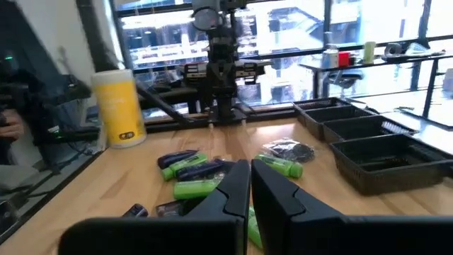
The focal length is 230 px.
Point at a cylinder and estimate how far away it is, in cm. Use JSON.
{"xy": [112, 82], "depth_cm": 59.2}
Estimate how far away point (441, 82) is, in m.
3.194
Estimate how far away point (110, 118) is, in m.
0.623
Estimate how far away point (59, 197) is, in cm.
44.7
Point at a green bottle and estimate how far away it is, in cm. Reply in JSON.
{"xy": [199, 159], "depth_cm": 49.7}
